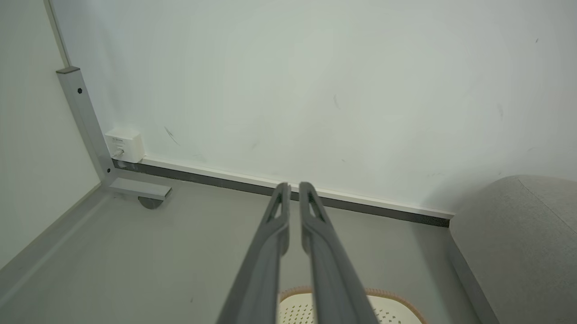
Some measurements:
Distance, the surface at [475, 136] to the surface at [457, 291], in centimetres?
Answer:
44.2 centimetres
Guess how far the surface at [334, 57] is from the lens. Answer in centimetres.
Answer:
52.4 centimetres
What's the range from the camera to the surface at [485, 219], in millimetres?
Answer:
527 millimetres
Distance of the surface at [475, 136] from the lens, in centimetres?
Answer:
60.2 centimetres
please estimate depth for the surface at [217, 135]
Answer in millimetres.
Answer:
678 millimetres
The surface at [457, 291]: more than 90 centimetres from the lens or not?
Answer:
nope
